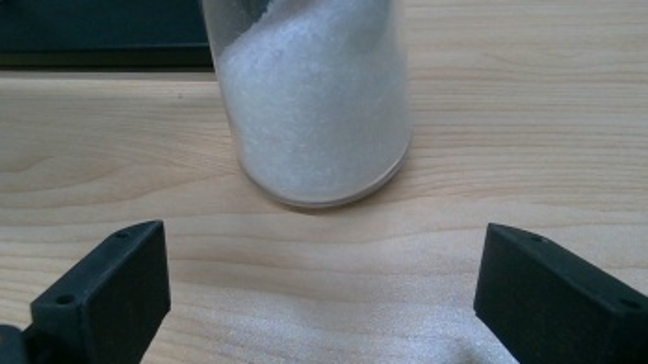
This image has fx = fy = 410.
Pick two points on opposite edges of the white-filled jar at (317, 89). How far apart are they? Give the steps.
Physical span: about 6.8 cm
Endpoints: (224, 107), (405, 73)
Span in pixels = sqrt((405 - 224)^2 + (107 - 73)^2) = 184 px
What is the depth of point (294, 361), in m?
0.134
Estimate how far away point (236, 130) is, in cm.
16.0
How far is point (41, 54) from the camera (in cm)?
28.5
